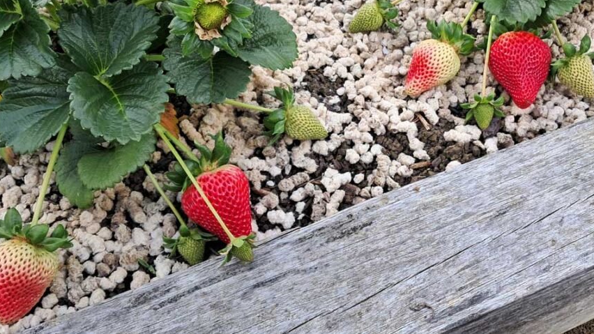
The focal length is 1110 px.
Q: what depth is the strawberry stem located at (193,181) at
Round it.
A: Approx. 50 centimetres.
Q: How far does the camera sit from the green sepal located at (28,231)? Round it.
A: Approx. 49 centimetres.
Q: Which is the far one, the strawberry calyx located at (210,17) or the surface at (298,76)?
A: The surface at (298,76).
Q: At what distance from the camera does the surface at (396,130) appear? Round it.
A: Approx. 57 centimetres.
Q: How much distance separates the camera from the partially ripe strawberry located at (21,266)? Round it.
A: Approx. 49 centimetres.
Q: The strawberry stem located at (193,181) is how far from the partially ripe strawberry located at (21,266)? Round it.
A: Approx. 8 centimetres.
